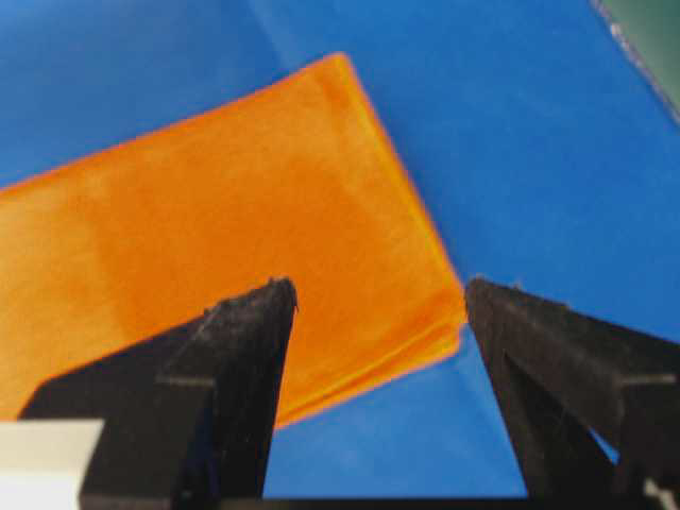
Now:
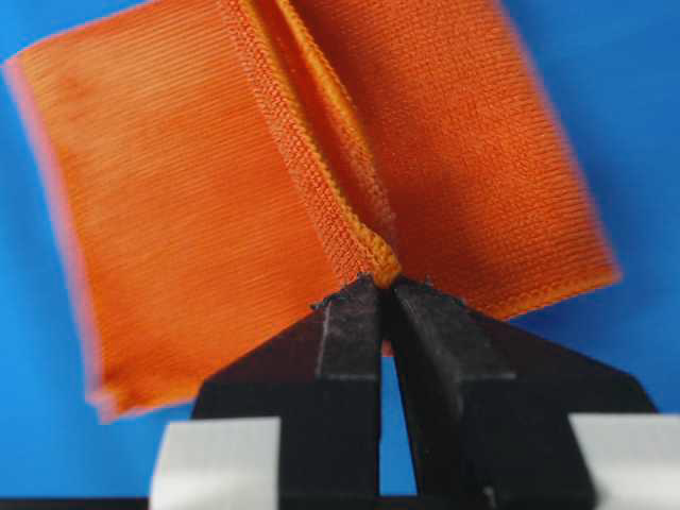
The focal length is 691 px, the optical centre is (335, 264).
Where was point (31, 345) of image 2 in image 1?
out of view
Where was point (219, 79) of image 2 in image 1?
out of view
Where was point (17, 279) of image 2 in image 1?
out of view
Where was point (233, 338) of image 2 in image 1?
out of view
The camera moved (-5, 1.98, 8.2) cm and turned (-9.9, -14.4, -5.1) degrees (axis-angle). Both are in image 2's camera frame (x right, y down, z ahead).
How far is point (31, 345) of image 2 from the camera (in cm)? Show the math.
Same point in image 1: out of view, so can't triangulate
Estimated depth ≈ 23.3 cm
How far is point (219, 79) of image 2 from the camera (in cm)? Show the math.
Same point in image 1: out of view, so can't triangulate
Estimated depth ≈ 22.3 cm
